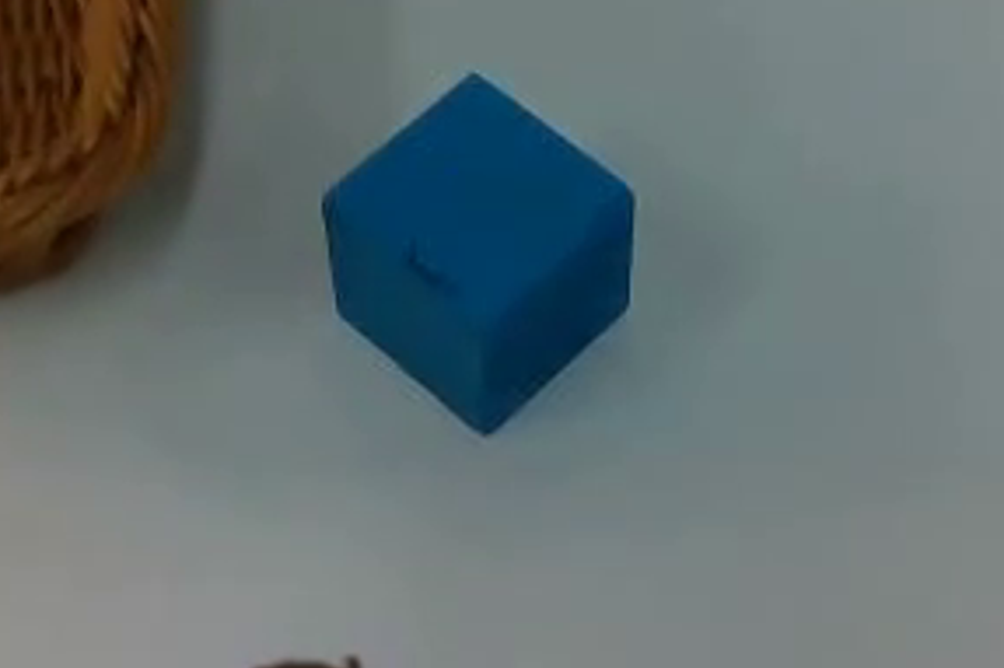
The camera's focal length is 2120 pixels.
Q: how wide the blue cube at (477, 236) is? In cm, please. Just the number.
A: 6.7
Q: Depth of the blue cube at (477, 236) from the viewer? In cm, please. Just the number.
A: 45.6
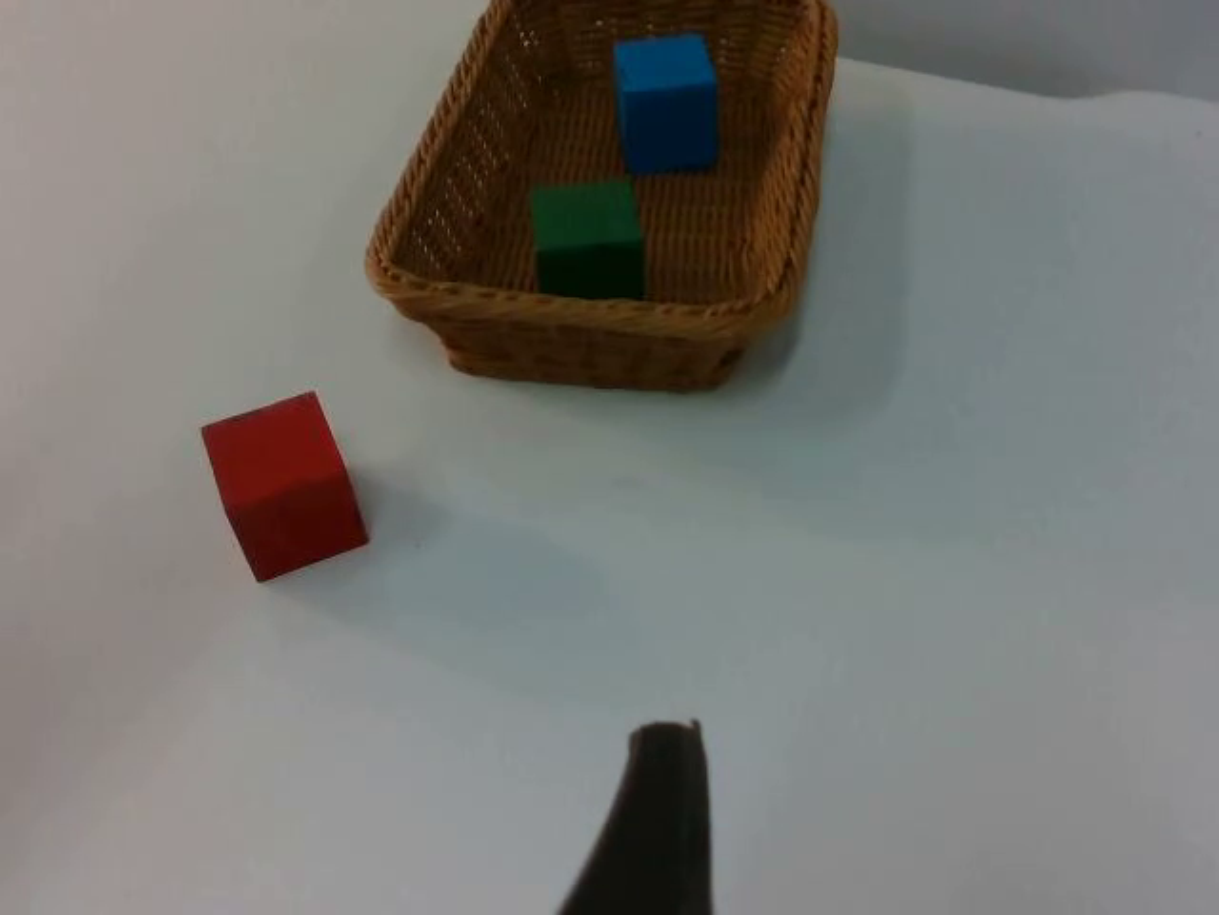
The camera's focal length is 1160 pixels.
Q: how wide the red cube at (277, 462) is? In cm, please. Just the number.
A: 4.7
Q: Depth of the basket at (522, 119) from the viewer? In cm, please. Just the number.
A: 66.6
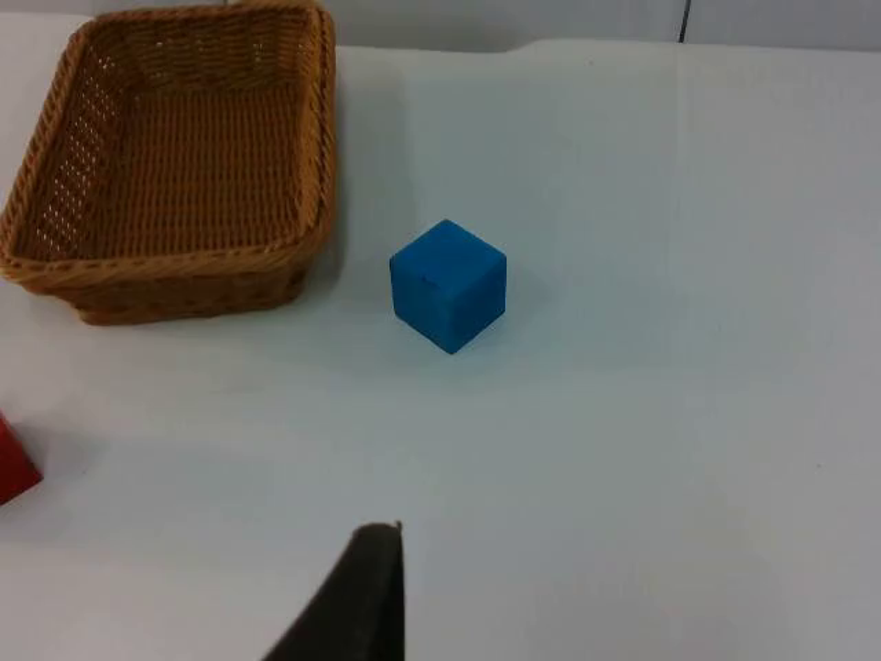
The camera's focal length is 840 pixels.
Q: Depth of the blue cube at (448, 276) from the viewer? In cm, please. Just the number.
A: 47.4
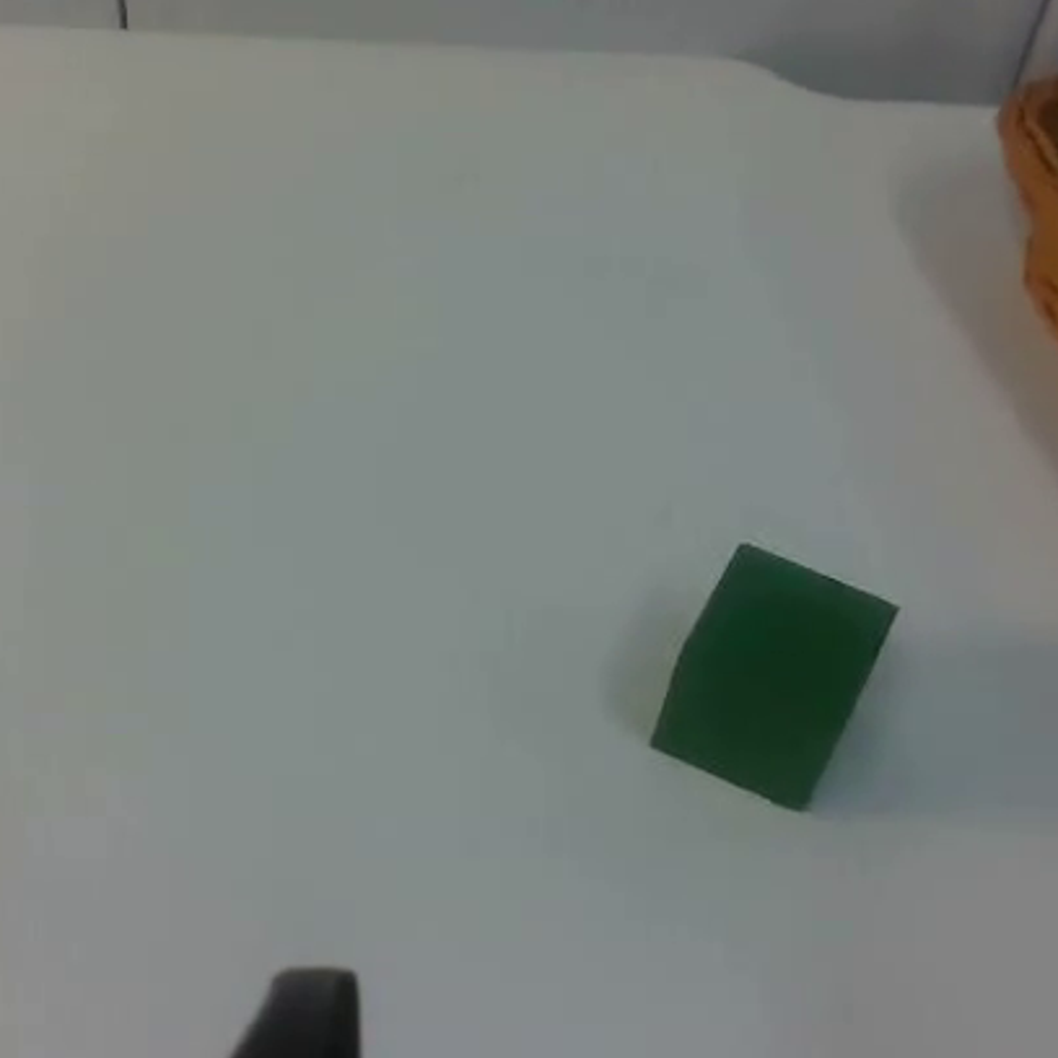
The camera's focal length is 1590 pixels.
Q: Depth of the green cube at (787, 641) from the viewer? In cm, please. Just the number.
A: 44.9
